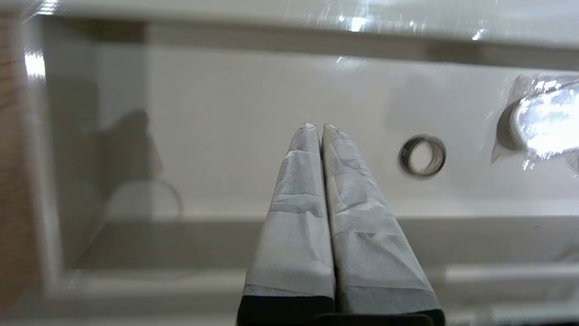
Is the drawer at x=240, y=117 nearer than 50in to the camera or not? Return JSON.
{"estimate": true}
From the camera, how far is pixel x=569, y=223, in inches? Return JSON.
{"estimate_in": 25.0}
What's the z-distance of pixel x=341, y=75 from the camera, in inches? Return JSON.
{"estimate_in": 21.4}
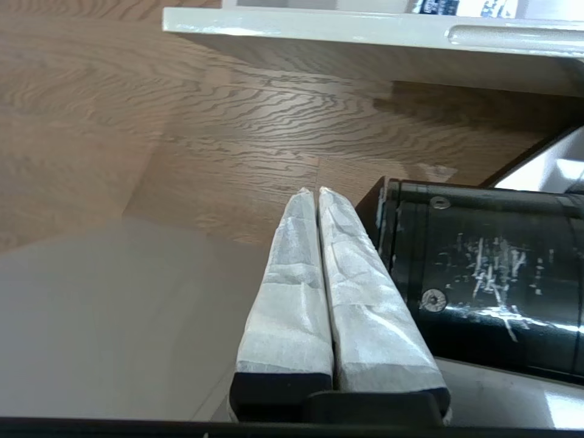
Is pixel x=101, y=70 nearer than 80in to the camera or not? Return JSON.
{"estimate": true}
From the camera, how far is pixel x=421, y=119, in inches? Return JSON.
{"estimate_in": 33.0}
What's the z-distance of pixel x=257, y=171 from the camera, in inches? Return JSON.
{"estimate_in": 38.4}
